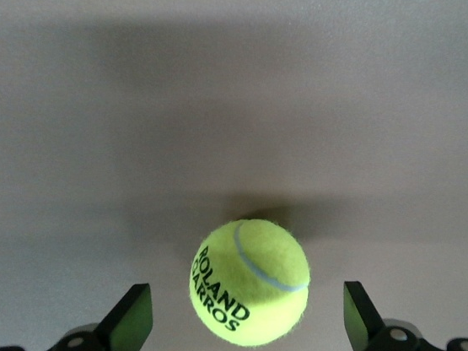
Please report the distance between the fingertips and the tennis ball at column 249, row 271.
1.1 centimeters

